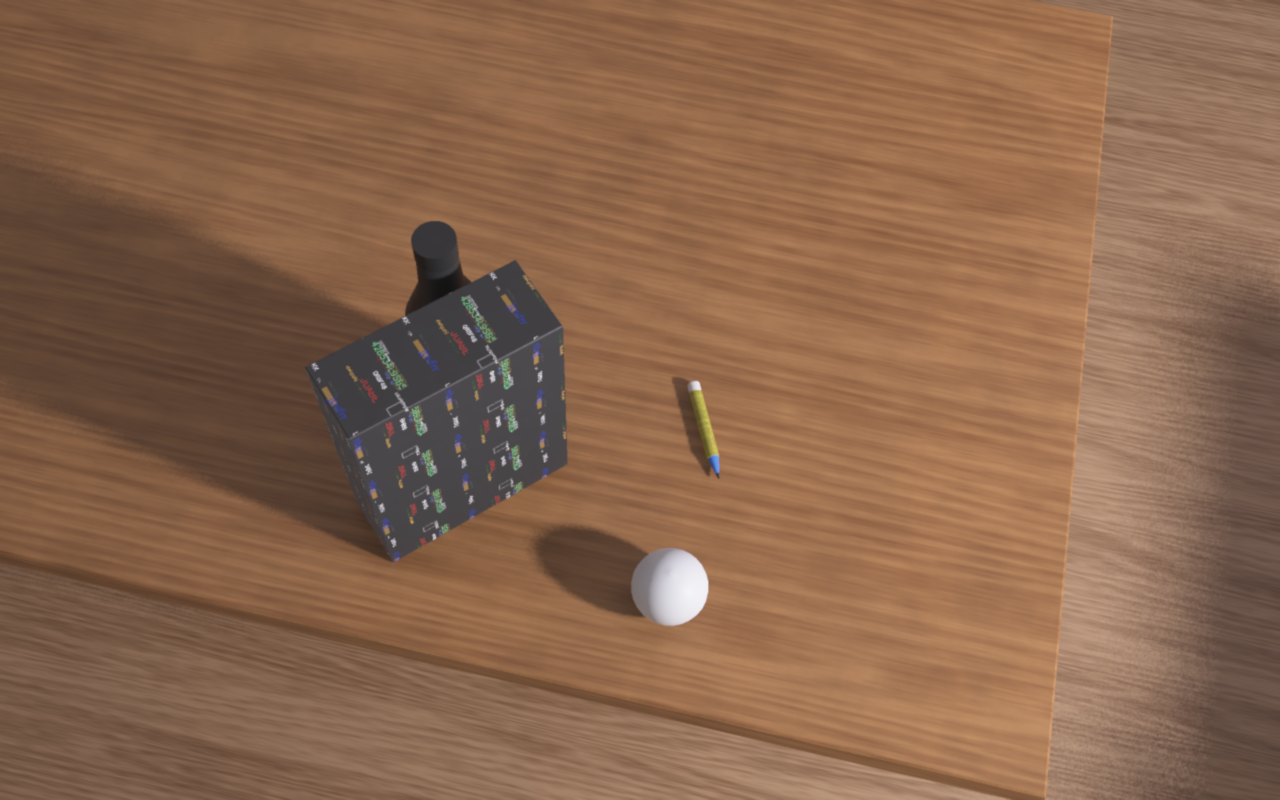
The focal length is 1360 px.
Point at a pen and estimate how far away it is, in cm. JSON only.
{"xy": [704, 425], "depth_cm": 108.8}
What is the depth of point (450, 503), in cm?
101.0
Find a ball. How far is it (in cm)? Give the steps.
Pixel: (669, 586)
Endpoints: (643, 560), (696, 613)
Size in pixels = sqrt((696 - 643)^2 + (613 - 560)^2) = 75 px
True size: about 5.5 cm
Depth = focal length * true size / size in pixels = 1360 * 5.5 / 75 = 99.7 cm
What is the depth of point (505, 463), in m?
1.009
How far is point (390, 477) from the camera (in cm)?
91.9
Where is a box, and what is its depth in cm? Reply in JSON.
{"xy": [448, 408], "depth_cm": 88.8}
